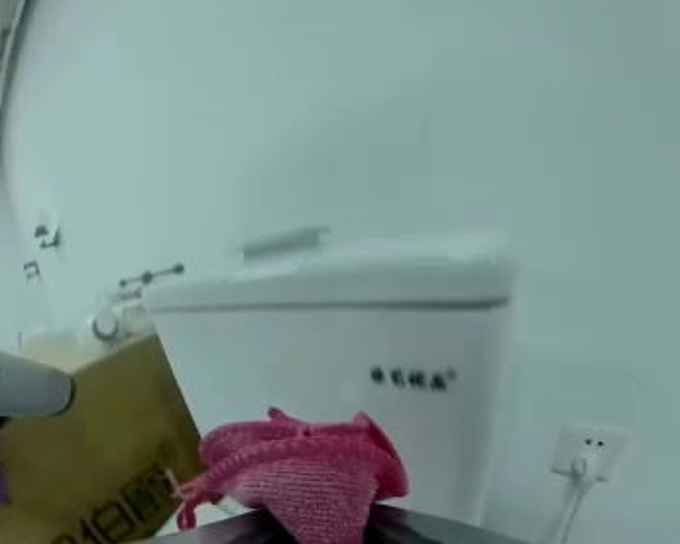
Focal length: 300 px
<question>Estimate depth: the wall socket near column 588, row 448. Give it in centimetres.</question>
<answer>The wall socket near column 588, row 448 sits about 27.0 cm away.</answer>
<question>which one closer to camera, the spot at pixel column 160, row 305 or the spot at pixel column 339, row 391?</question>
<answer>The spot at pixel column 339, row 391 is closer.</answer>
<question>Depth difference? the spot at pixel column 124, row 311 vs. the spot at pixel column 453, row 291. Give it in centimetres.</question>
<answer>Looks like 33.0 cm.</answer>
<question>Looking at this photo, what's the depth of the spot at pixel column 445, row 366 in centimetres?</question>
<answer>The camera is 15.1 cm from the spot at pixel column 445, row 366.</answer>
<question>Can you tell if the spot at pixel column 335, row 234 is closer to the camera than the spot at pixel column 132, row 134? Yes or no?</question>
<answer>Yes.</answer>
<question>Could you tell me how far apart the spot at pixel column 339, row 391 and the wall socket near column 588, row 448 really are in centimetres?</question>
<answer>I'd say 36.1 cm.</answer>
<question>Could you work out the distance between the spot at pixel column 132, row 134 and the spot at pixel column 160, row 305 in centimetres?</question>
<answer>My estimate is 59.8 cm.</answer>
